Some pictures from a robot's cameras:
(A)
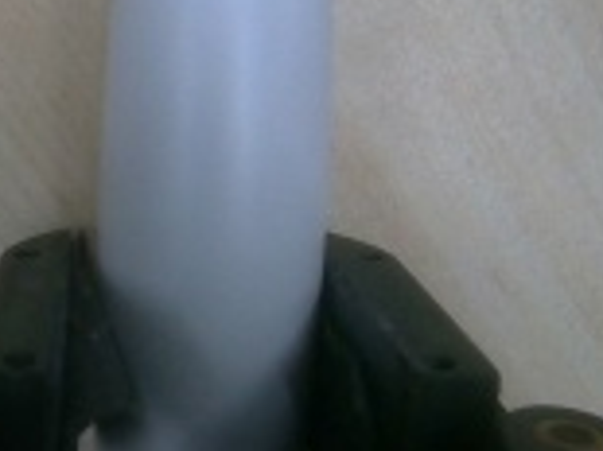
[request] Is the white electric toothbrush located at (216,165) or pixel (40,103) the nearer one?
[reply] the white electric toothbrush located at (216,165)
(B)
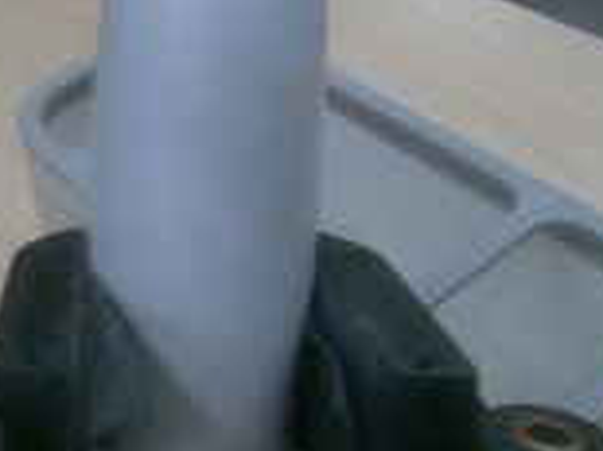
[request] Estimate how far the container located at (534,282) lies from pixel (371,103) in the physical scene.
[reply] 5.8 centimetres
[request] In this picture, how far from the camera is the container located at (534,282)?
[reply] 20.0 centimetres
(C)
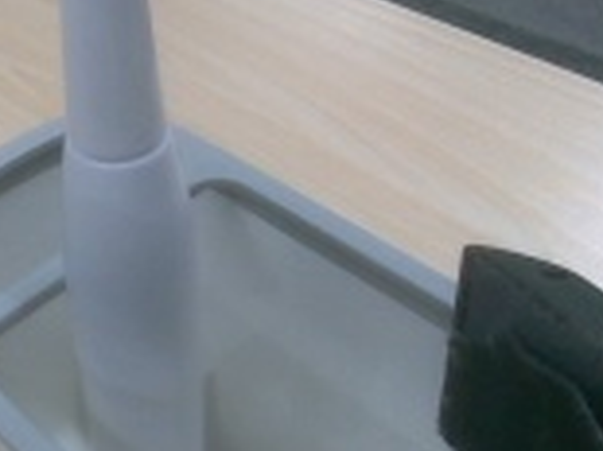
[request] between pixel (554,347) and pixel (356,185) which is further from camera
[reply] pixel (356,185)
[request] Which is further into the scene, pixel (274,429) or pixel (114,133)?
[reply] pixel (274,429)
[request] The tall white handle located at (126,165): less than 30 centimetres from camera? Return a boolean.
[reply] true
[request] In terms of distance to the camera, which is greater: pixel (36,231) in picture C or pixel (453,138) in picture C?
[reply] pixel (453,138) in picture C
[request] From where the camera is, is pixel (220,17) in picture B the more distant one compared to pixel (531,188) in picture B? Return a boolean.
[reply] false
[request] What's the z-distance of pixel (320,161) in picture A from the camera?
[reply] 8.9 centimetres
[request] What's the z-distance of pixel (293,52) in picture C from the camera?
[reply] 40.9 centimetres
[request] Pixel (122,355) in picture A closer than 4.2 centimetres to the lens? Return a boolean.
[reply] false
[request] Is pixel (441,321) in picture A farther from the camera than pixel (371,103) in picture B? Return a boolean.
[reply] false
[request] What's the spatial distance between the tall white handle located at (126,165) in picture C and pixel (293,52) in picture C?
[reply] 29.5 centimetres
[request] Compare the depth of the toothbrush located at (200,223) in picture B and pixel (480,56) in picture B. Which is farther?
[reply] pixel (480,56) in picture B
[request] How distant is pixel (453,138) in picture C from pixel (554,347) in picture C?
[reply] 29.2 centimetres
